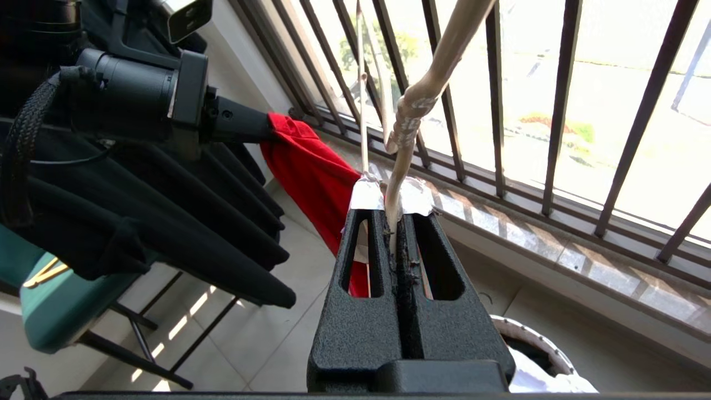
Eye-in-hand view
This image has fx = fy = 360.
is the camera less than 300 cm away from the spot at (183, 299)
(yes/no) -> yes
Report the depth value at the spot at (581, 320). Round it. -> 104 cm
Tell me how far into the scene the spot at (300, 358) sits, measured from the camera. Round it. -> 135 cm
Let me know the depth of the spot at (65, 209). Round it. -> 43 cm
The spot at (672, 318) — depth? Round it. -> 76 cm
